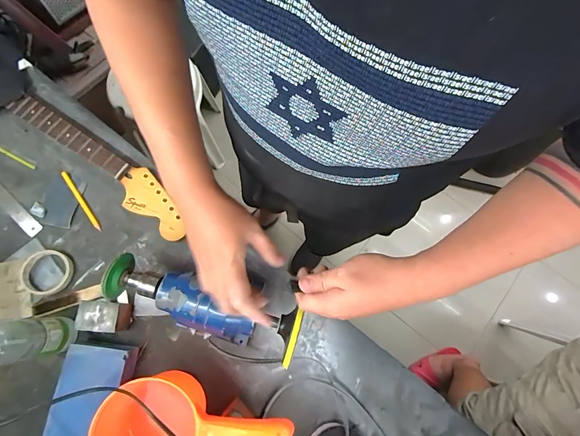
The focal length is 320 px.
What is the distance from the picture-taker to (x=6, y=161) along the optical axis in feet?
2.28

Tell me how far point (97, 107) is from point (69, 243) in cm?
79.7

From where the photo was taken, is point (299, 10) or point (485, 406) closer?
point (299, 10)

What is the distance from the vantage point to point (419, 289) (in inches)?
13.52

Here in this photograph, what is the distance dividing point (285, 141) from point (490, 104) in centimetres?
18.2

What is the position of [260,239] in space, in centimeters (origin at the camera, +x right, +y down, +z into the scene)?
(-3.6, 2.6, 39.0)

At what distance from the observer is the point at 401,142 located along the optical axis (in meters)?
0.24

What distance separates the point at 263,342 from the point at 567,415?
0.74 m

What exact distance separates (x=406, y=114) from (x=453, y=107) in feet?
0.09

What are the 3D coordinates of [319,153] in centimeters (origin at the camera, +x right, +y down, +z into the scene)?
(2.8, -6.2, 30.6)

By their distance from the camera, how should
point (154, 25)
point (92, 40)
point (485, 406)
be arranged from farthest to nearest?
point (92, 40), point (485, 406), point (154, 25)

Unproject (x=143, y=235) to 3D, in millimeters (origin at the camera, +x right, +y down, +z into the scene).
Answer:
(-304, 36, 661)

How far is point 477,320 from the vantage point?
136.0 cm

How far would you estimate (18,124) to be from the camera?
72.0 centimetres

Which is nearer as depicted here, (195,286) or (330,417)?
(195,286)

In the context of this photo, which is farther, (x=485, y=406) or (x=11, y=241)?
(x=485, y=406)

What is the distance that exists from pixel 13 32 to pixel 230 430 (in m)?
1.31

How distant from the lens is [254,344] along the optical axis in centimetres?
61.5

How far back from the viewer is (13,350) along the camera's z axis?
0.48 metres

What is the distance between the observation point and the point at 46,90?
2.435ft

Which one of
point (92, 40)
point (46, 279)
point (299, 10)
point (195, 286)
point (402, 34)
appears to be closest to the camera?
point (402, 34)

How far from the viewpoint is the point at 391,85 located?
0.656ft

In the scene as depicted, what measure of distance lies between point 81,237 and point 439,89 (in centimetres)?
70.8
